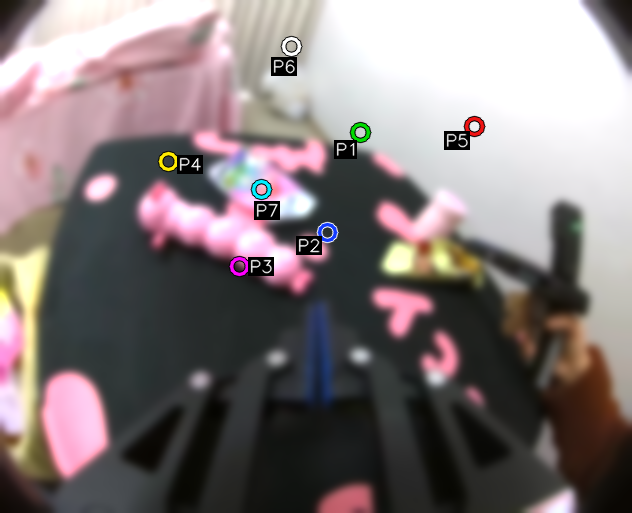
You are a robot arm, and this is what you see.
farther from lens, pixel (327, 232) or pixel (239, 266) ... pixel (327, 232)
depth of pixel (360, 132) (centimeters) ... 113.2
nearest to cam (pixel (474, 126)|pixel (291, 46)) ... pixel (474, 126)
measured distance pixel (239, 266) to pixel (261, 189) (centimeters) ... 8.8
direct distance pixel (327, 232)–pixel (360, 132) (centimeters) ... 109.9
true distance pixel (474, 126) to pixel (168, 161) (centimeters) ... 81.6
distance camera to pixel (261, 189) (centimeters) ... 22.7
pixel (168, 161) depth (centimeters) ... 22.7
